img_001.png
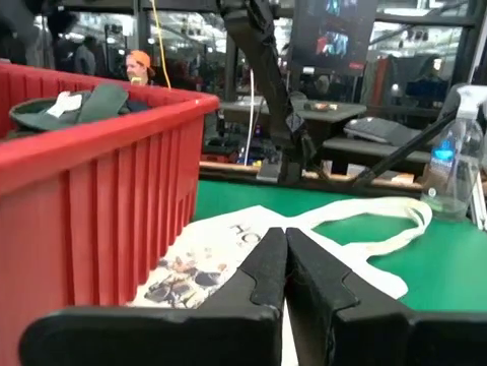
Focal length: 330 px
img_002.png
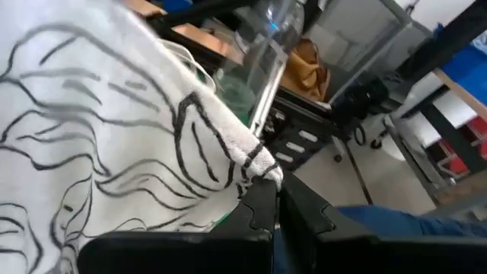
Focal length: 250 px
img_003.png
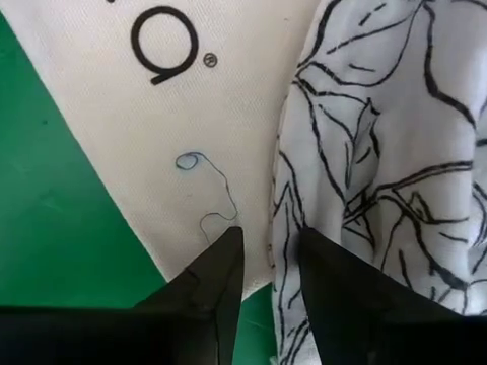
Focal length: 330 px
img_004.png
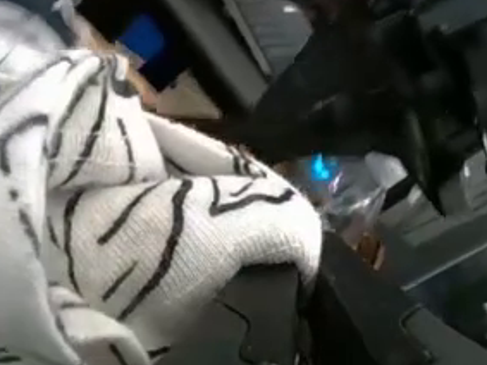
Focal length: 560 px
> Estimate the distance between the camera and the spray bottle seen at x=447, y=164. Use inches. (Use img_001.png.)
25.5
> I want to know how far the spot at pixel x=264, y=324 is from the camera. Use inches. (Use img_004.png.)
2.7
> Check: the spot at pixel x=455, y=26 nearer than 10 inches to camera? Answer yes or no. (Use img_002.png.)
No
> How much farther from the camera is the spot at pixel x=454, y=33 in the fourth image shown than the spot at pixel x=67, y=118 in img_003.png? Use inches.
6.3
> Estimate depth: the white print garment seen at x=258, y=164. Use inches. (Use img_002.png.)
3.9
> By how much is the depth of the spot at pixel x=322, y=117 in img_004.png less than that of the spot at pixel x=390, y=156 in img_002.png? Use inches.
94.1
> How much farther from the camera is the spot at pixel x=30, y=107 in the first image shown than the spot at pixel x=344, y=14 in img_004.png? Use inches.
9.4
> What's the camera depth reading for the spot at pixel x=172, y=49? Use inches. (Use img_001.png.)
130.5
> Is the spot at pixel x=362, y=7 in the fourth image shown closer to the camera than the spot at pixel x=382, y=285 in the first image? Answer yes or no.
Yes
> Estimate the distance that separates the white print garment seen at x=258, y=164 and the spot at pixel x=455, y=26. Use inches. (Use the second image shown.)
24.4
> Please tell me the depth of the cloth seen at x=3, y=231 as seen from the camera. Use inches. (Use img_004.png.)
3.4
